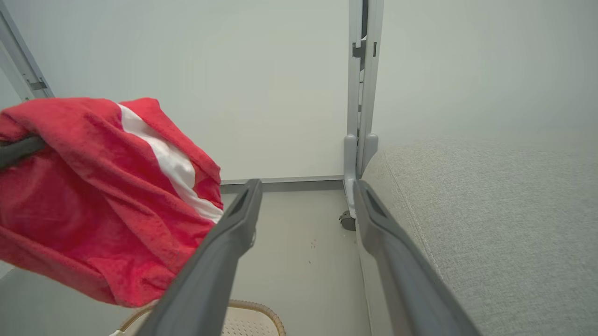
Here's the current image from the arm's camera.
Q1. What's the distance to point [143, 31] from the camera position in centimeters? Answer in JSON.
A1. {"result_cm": 61.4}

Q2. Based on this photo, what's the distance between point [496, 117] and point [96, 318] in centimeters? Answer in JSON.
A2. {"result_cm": 124.1}

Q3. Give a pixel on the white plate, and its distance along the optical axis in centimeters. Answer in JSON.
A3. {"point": null, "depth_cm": null}

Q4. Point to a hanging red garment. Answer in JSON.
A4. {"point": [103, 195]}

